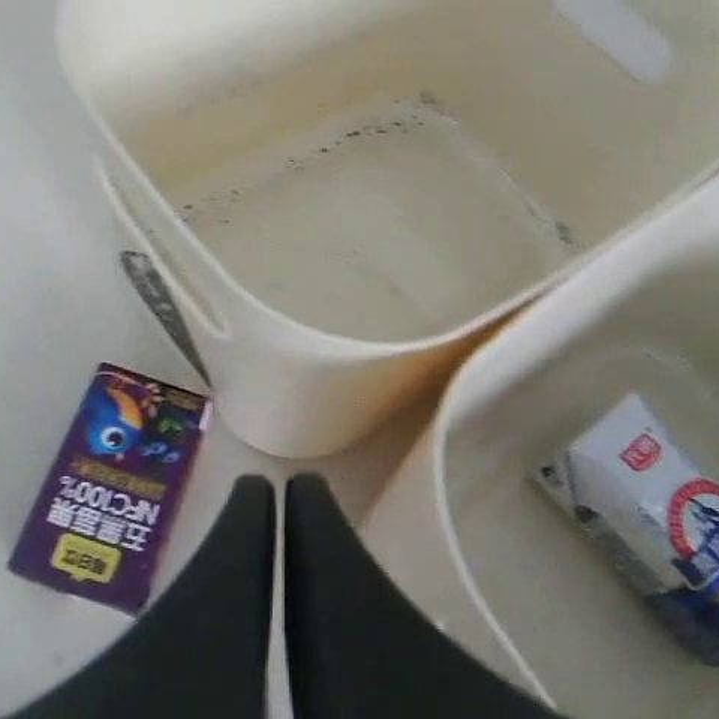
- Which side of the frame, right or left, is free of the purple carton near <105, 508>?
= right
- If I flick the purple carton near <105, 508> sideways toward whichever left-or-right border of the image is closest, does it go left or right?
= left
